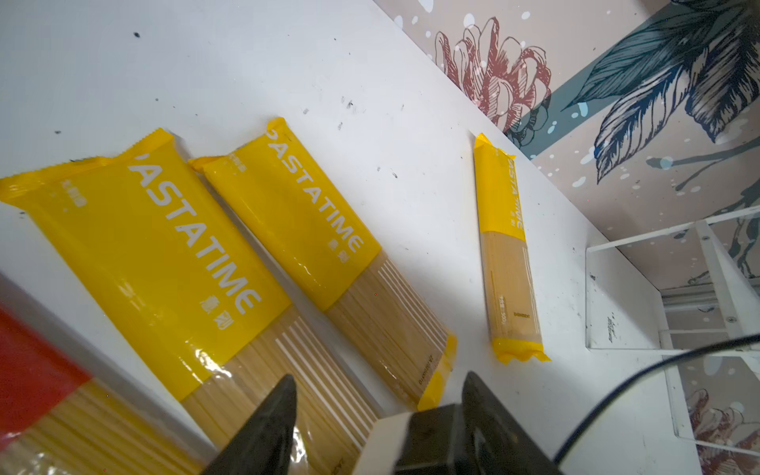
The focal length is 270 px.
**Question:** How much lateral travel brings the tool tip in line with the yellow pack located at (135, 225)?
**Answer:** left 5.8 in

**Question:** Is the yellow pack located at (135, 225) still farther away than 5 in along the line the tool tip is pointing?
**Answer:** nope

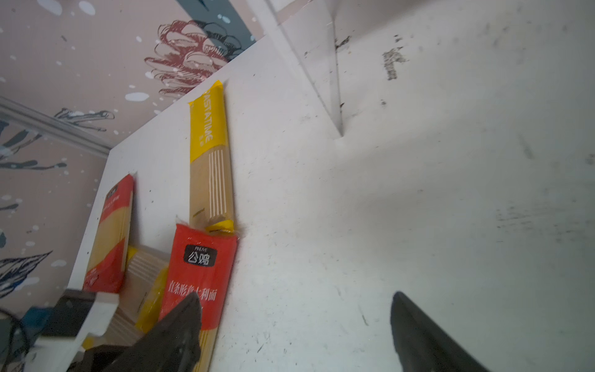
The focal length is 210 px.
**Question:** How much lateral travel brings the tool tip in line with the red pack located at (203, 253)?
**Answer:** left 4.5 in

**Question:** Is the red pack located at (203, 253) still farther away than 10 in along the line the tool tip is pointing?
**Answer:** nope

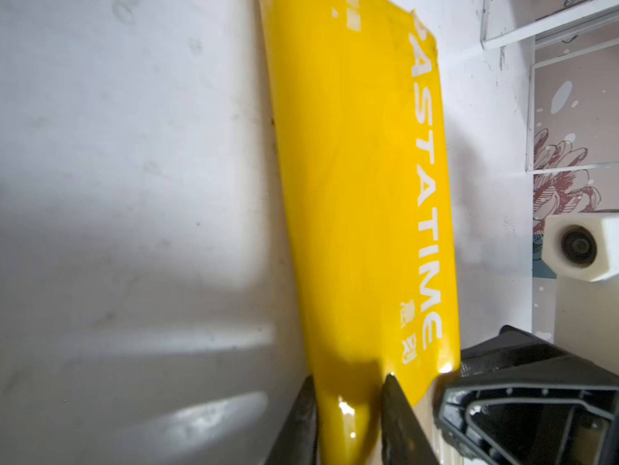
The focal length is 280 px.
**Question:** How much lateral travel brings the tool tip in line with the yellow pack located at (352, 50)?
**Answer:** right 0.1 in

**Question:** Is the yellow pack located at (352, 50) still farther away than 2 in along the line the tool tip is pointing?
**Answer:** nope

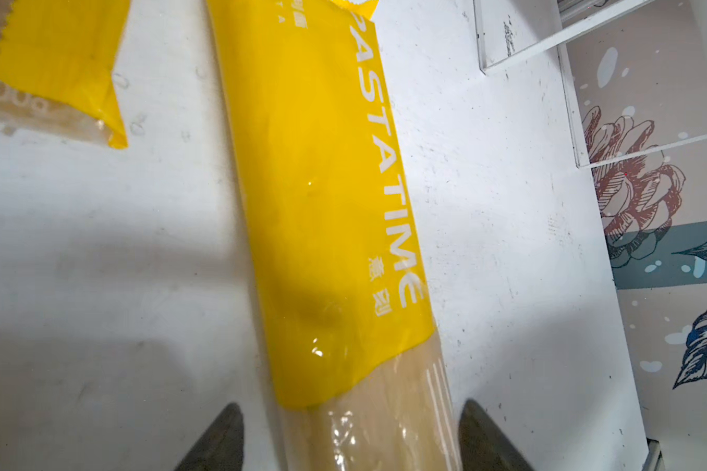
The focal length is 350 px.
**Question:** How much lateral travel brings the tool tip in line with the yellow pack located at (339, 273)?
**Answer:** left 0.1 in

**Question:** Is the yellow pack located at (339, 273) still farther away than 4 in along the line the tool tip is pointing?
**Answer:** nope

